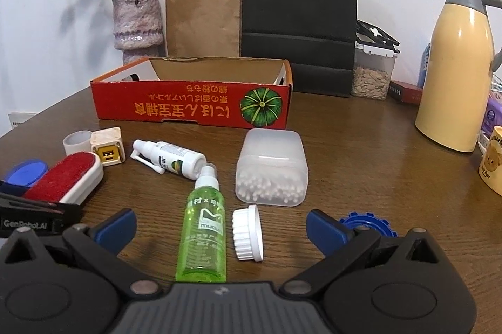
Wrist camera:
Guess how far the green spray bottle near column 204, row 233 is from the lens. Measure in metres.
0.166 m.
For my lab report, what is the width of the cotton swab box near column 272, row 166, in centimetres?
6.4 cm.
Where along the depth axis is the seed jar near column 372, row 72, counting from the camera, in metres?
0.504 m.
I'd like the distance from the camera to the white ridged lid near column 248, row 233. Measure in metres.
0.164 m.
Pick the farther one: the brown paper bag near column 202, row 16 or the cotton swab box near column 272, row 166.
The brown paper bag.
